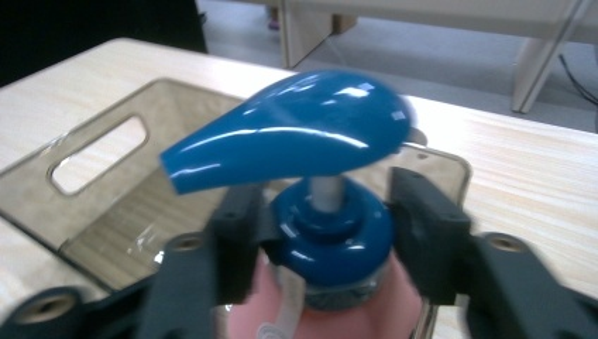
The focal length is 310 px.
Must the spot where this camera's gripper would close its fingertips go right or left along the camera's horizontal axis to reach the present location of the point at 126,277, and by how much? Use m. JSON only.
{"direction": "left", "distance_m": 0.134}

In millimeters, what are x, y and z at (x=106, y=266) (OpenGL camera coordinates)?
(-144, -73, -228)

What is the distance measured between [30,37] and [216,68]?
2.974ft

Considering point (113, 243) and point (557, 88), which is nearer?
point (113, 243)

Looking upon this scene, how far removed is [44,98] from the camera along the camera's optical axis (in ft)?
1.374

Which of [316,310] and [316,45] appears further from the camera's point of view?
[316,45]

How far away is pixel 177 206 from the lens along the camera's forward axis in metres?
0.265

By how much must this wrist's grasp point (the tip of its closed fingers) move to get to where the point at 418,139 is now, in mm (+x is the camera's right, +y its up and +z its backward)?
(113, 37, -199)

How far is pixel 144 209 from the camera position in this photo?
10.42 inches

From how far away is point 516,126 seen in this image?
1.036ft

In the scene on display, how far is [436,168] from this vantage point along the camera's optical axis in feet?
0.627

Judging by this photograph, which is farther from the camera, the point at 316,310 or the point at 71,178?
the point at 71,178

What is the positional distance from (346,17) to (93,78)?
6.412 feet

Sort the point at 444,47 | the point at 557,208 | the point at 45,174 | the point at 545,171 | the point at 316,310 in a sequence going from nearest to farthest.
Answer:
the point at 316,310 → the point at 45,174 → the point at 557,208 → the point at 545,171 → the point at 444,47

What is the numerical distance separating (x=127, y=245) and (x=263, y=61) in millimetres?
1852

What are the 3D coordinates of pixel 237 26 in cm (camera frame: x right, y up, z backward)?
(-47.6, 111.6, -238.4)

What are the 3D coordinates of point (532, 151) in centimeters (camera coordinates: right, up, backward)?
(22.1, 1.6, -28.8)

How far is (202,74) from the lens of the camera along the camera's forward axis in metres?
0.445

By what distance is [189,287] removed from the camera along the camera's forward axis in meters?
0.054

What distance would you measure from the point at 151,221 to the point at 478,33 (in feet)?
7.799

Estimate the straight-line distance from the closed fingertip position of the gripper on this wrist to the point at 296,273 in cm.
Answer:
4.7

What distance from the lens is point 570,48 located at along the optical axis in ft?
5.729

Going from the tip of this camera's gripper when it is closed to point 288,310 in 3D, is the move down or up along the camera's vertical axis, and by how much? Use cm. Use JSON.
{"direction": "down", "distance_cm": 2.8}

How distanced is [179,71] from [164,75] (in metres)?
0.023

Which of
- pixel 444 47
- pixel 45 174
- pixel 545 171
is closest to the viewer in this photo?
pixel 45 174

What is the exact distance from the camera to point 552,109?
1.388 meters

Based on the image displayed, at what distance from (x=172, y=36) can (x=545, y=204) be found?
1509mm
